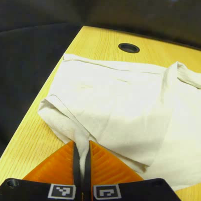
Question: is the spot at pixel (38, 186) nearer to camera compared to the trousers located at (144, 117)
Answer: Yes

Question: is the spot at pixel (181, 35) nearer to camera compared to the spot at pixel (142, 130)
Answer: No

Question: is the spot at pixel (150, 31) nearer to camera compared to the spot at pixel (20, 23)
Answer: No

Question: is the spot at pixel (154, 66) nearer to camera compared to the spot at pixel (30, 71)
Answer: Yes

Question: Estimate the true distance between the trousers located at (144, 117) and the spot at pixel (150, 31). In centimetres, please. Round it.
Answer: About 34 centimetres

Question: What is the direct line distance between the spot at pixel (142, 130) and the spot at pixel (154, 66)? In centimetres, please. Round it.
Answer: About 16 centimetres

